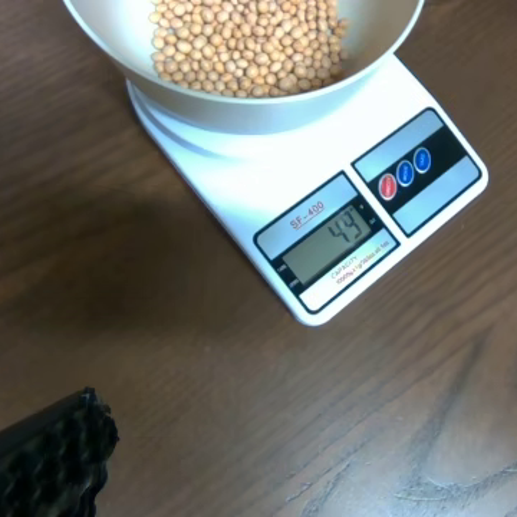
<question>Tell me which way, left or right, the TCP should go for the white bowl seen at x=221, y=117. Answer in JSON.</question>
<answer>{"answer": "left"}</answer>
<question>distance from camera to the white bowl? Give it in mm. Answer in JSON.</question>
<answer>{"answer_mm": 202}</answer>
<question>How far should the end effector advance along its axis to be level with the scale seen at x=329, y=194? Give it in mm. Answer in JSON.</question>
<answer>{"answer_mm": 188}</answer>
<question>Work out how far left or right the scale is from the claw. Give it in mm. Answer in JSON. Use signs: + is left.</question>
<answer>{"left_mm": -4}</answer>
